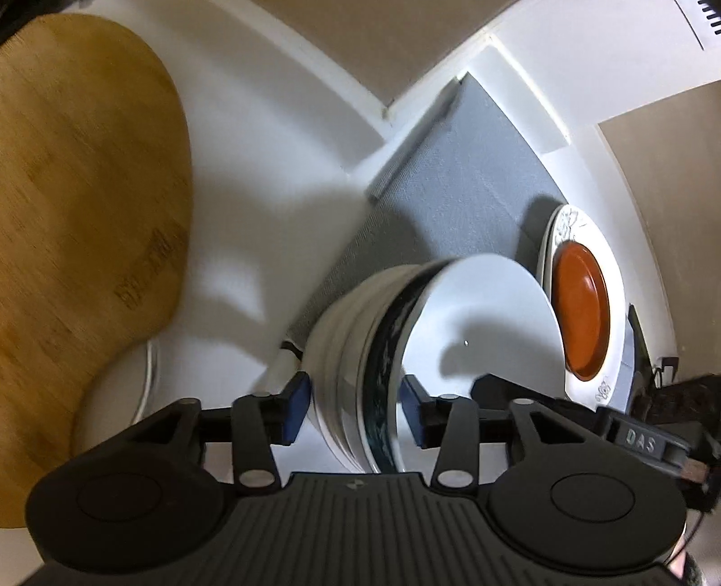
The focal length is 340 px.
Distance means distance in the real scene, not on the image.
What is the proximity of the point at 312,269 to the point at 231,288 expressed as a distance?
50 mm

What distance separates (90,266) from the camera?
0.128m

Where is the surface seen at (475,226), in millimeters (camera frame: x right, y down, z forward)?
(96, -64, 260)

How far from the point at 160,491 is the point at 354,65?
19.5 centimetres

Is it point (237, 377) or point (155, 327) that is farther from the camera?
point (237, 377)

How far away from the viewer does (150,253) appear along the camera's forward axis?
144 mm

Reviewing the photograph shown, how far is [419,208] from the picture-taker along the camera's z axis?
0.767ft

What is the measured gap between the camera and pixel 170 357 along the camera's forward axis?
160 mm

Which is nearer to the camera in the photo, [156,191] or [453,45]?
[453,45]

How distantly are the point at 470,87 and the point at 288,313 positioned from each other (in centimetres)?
27.0

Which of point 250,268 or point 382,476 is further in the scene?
point 250,268

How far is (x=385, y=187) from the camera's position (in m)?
0.224

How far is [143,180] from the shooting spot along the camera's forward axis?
0.466 feet

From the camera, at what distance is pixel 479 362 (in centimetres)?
19.8

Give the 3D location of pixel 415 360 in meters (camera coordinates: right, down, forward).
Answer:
(0.034, 0.033, 0.196)

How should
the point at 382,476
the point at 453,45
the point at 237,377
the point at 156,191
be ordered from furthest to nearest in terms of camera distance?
the point at 237,377 > the point at 156,191 > the point at 453,45 > the point at 382,476

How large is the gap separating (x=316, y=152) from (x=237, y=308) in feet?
0.363

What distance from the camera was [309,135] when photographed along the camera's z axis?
19.6cm

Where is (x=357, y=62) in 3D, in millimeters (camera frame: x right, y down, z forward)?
(0, -128, 146)

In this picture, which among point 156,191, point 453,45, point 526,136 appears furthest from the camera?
point 526,136

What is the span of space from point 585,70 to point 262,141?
31.7 centimetres

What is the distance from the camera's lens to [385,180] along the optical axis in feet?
0.740

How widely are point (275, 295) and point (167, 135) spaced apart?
4.45 inches
